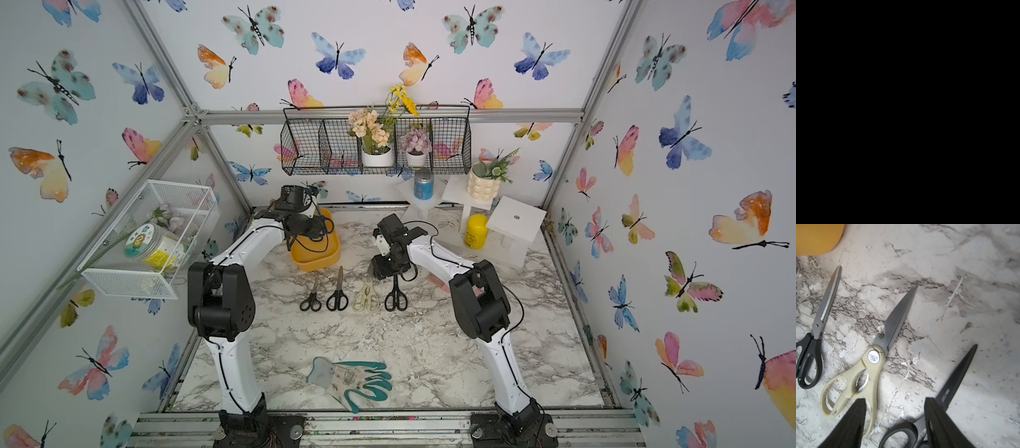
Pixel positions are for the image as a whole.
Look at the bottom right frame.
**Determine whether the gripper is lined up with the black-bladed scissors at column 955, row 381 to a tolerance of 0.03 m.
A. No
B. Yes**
A. No

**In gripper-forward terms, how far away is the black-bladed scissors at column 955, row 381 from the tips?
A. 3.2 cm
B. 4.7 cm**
A. 3.2 cm

